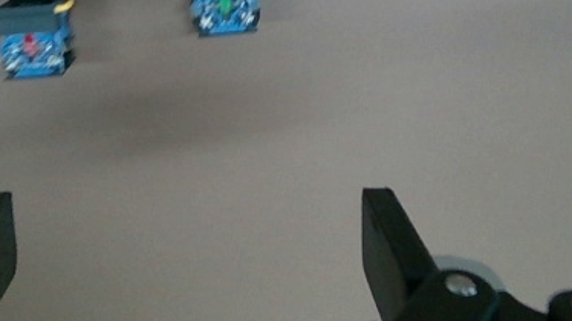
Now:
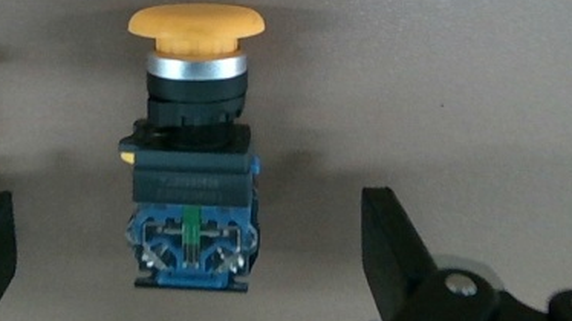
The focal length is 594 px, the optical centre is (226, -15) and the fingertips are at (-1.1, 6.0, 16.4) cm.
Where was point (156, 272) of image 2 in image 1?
[209, 28]
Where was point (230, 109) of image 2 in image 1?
out of view
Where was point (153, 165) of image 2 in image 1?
out of view
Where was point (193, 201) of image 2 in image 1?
out of view
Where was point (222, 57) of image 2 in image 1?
out of view
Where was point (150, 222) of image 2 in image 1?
[202, 2]
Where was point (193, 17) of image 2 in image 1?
out of view
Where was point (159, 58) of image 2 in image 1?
out of view
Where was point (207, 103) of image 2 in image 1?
out of view
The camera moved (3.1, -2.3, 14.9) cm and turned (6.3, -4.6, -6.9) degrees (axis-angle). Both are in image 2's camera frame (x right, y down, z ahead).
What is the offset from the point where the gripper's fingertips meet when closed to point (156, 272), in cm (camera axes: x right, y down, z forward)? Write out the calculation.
In image 1: (209, 28)
Lens distortion: small
Without the rotation = (209, 28) rotated by (-6.3, 4.6, 6.9) degrees = (248, 95)
Shift in y = 95 - 272 = -177 px
Pixels from centre = 95 - (-15) = 110 px
Depth = (focal length * move down - pixels from centre * move ahead) / shift = (594 * (-2.3) - 110 * 14.9) / (-177) = (-1366.2 - 1639) / (-177) = -3005.2 / (-177) = 17.0 cm
Right of the camera = (x - centre x) * depth / focal length = (156 - 226) * 17.0 / 594 = -2.0 cm
Down from the camera = (y - centre y) * depth / focal length = (272 - (-15)) * 17.0 / 594 = 8.2 cm
Offset = (right, down, depth) - fingertips = (-2.0, 8.2, 17.0) - (-1.1, 6.0, 16.4) = (-0.9, 2.2, 0.6) cm
If I closed now, would that point be between the fingertips? no
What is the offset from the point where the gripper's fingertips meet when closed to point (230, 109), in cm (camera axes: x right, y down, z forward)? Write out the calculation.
In image 1: out of view, so can't triangulate
Depth by eye ~ 17.0 cm
Right of the camera = (x - centre x) * depth / focal length = (230 - 226) * 17.0 / 594 = 0.1 cm
Down from the camera = (y - centre y) * depth / focal length = (109 - (-15)) * 17.0 / 594 = 3.5 cm
Offset = (right, down, depth) - fingertips = (0.1, 3.5, 17.0) - (-1.1, 6.0, 16.4) = (1.2, -2.5, 0.6) cm
If I closed now, would that point be between the fingertips? no
